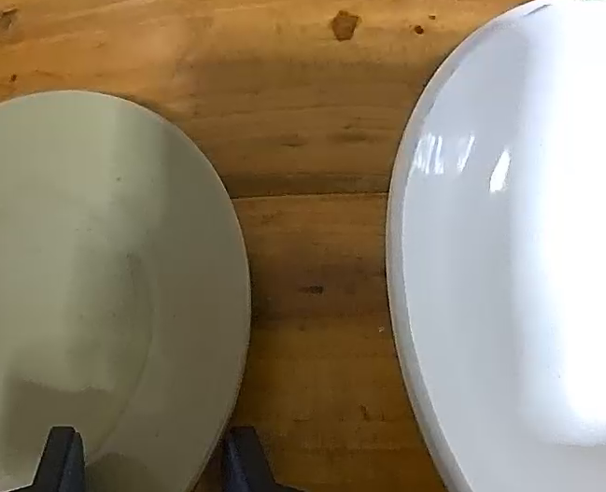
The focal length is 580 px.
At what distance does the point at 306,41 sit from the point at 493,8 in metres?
0.07

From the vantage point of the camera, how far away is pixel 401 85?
0.546 ft

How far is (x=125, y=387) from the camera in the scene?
0.13m

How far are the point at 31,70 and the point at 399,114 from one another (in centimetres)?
13.4

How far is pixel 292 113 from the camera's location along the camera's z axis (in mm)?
166

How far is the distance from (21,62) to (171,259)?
0.400 ft

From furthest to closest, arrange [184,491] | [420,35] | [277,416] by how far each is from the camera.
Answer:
[420,35] > [277,416] > [184,491]

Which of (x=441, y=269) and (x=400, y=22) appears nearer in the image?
(x=441, y=269)

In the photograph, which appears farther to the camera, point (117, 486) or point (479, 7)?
point (479, 7)

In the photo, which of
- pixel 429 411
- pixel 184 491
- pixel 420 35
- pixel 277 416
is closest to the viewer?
pixel 429 411

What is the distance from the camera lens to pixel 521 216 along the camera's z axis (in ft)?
0.29

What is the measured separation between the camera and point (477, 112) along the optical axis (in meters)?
0.09

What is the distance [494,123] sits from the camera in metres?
0.09

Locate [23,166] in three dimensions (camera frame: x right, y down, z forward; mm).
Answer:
(-82, -25, 156)

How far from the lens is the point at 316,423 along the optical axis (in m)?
0.13

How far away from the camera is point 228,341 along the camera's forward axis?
121mm

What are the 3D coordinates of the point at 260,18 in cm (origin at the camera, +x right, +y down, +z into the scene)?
(-1.1, -7.8, 18.6)

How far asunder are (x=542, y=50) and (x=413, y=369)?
59mm

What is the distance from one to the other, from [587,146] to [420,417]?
0.06 m

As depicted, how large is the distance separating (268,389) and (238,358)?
0.063 ft

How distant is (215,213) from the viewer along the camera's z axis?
0.444ft

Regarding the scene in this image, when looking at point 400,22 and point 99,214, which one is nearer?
point 99,214

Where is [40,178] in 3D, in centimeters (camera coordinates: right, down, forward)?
(-7.6, -2.1, 15.5)
